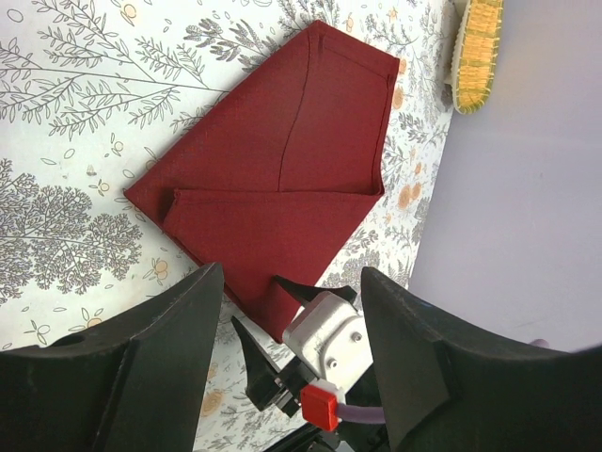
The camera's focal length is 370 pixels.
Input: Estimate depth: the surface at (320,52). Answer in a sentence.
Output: From the lens, the surface at (320,52) is about 0.356 m away.
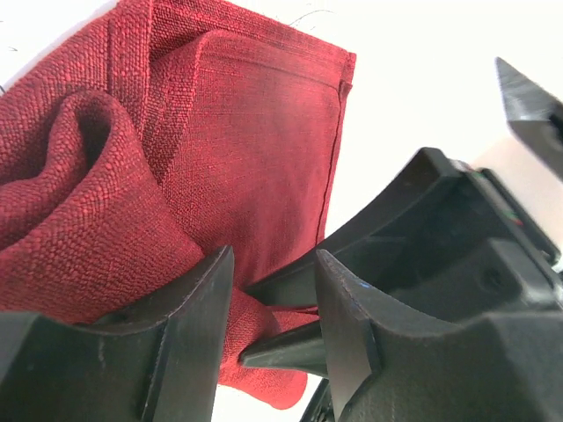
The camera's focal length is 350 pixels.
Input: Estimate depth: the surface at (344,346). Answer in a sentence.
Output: From the lens, the surface at (344,346) is about 0.084 m away.
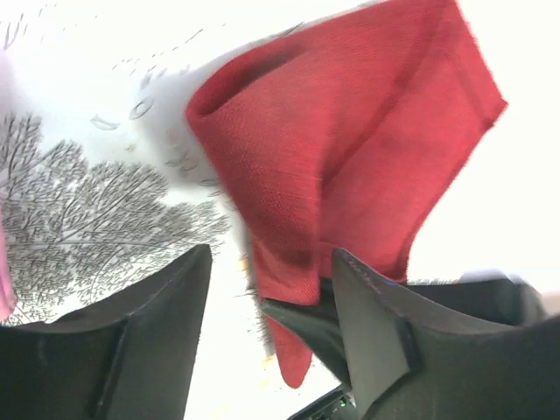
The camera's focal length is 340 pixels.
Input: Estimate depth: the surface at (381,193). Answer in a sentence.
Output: From the lens, the surface at (381,193) is about 0.243 m away.
